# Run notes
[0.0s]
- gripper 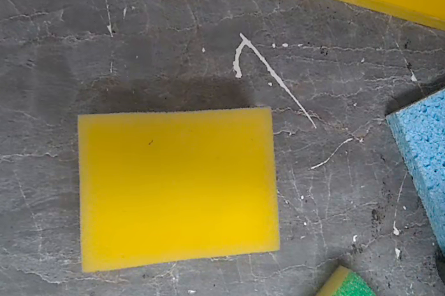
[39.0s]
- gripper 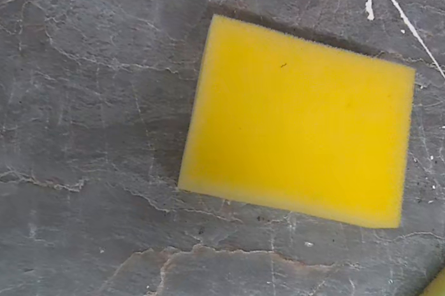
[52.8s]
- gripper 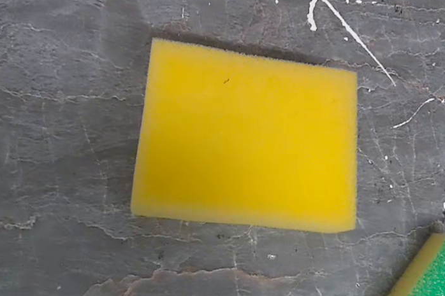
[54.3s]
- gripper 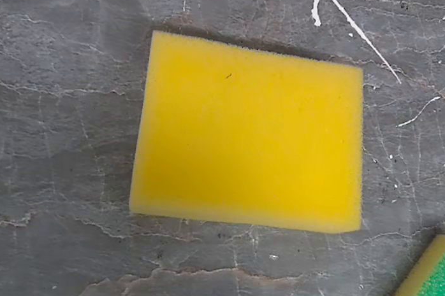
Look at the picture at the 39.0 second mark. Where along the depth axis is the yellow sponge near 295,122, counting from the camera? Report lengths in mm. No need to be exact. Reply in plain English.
The yellow sponge near 295,122 sits about 185 millimeters away.
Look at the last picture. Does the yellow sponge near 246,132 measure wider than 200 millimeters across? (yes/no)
No.
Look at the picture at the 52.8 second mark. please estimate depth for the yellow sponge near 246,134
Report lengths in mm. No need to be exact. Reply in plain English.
Somewhere near 187 millimeters.
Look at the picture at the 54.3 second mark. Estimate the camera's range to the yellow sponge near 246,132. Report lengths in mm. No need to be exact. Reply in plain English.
The depth is 181 millimeters.
